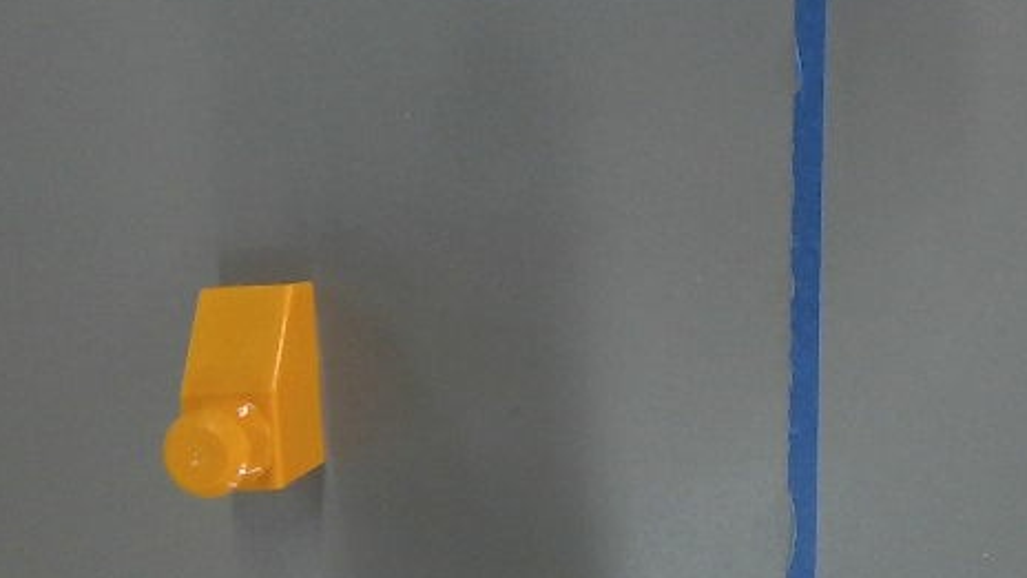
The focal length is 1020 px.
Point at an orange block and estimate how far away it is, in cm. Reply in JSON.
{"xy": [244, 435], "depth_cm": 30.2}
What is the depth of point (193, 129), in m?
0.34
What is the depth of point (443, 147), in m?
0.34
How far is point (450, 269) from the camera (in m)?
0.34
